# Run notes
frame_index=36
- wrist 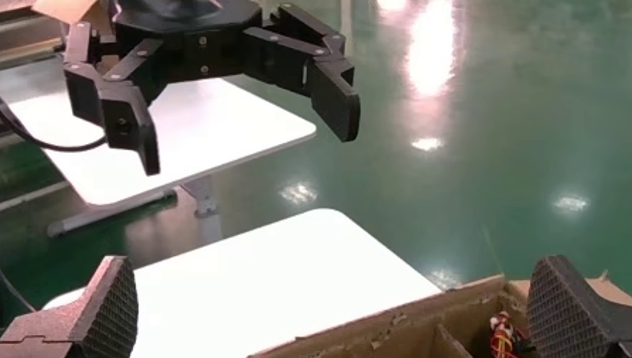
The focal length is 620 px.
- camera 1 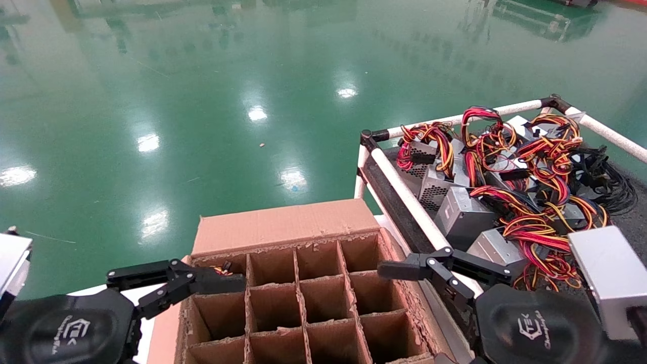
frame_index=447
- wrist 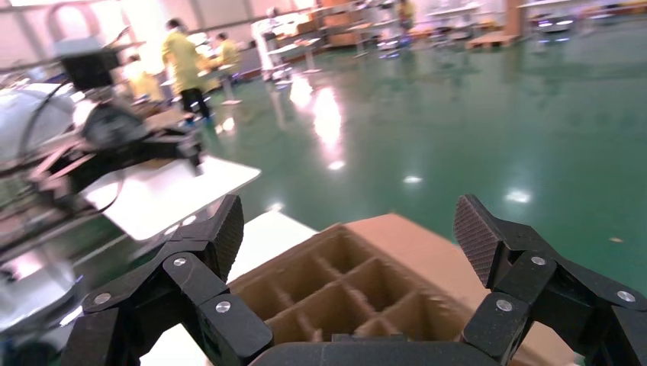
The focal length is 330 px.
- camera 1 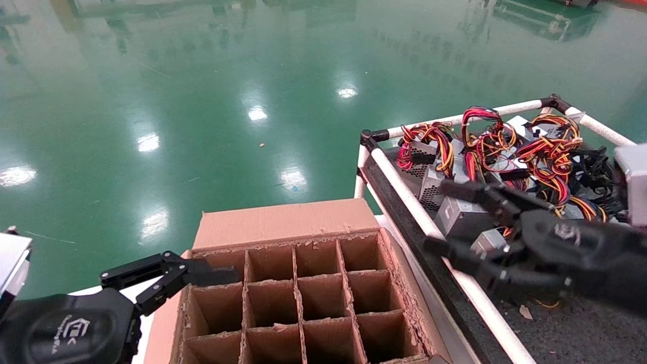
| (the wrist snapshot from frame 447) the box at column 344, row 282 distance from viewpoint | 0.51 meters |
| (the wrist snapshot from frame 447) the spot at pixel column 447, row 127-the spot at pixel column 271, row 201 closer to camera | the spot at pixel column 271, row 201 |
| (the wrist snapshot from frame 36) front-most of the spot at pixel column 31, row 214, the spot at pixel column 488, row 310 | the spot at pixel column 488, row 310 |
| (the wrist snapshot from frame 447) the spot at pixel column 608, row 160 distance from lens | 2.31 meters |
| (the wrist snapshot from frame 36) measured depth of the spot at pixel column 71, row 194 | 2.57 meters |
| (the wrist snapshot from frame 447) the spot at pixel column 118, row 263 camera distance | 2.19 meters |
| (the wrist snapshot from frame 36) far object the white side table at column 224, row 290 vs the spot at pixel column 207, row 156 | the spot at pixel column 207, row 156 |
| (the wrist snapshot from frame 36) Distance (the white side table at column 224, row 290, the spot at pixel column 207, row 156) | 0.49 meters |
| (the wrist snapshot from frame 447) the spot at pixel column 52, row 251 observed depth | 2.46 meters |
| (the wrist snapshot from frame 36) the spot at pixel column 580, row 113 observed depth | 3.08 meters |
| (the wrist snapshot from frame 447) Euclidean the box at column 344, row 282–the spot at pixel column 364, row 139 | 2.94 meters |
